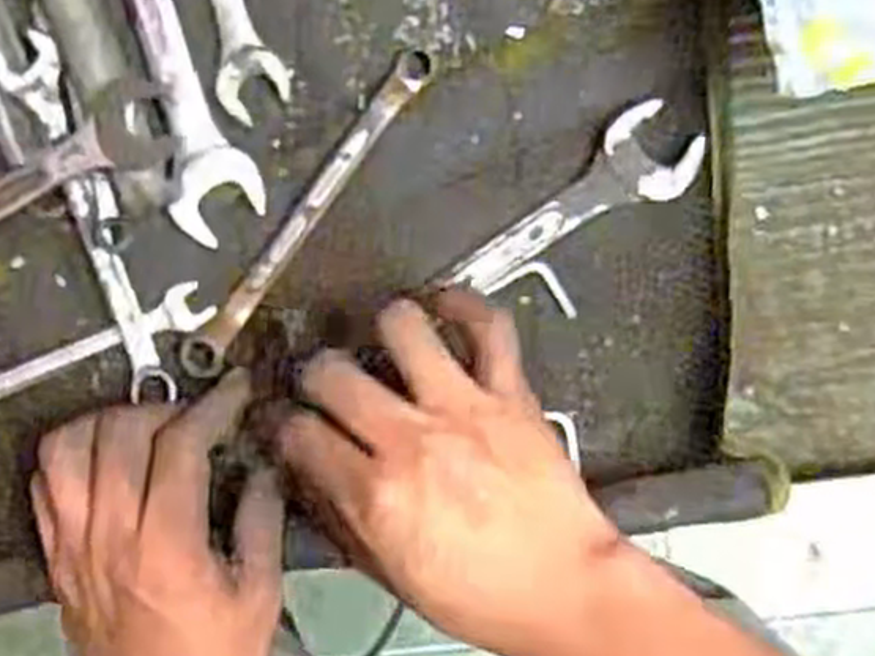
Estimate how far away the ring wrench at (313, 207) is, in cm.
49.2
